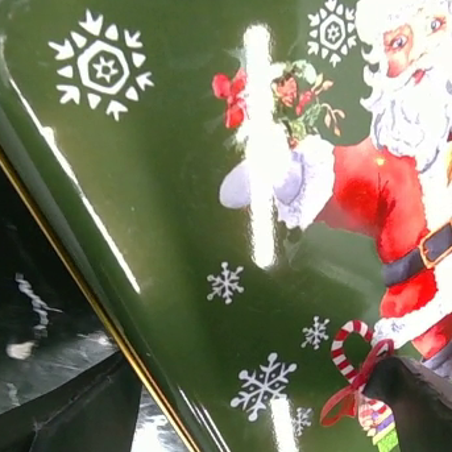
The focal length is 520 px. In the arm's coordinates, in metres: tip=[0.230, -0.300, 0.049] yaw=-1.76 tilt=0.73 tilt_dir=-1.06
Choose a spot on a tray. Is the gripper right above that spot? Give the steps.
Tray: at (186, 133)
Where the gripper would land: (268, 370)
Gap right in the image ≈ -0.030 m
Gap up in the image ≈ 0.068 m
Image right, in the arm's axes = (cos(yaw), sin(yaw)) = (cos(-1.76), sin(-1.76)) = (-0.188, -0.982)
Image up, in the arm's axes = (-sin(yaw), cos(yaw)) = (0.982, -0.188)
Move = gap right × image right + gap up × image up = -0.030 × (-0.188, -0.982) + 0.068 × (0.982, -0.188) = (0.072, 0.017) m
Goal = tip + move = (0.230, -0.300) + (0.072, 0.017) = (0.302, -0.283) m
Length of the move = √(0.072² + 0.017²) = 0.074 m
Lined up (within 0.02 m)? 0.074 ≥ 0.02, so no
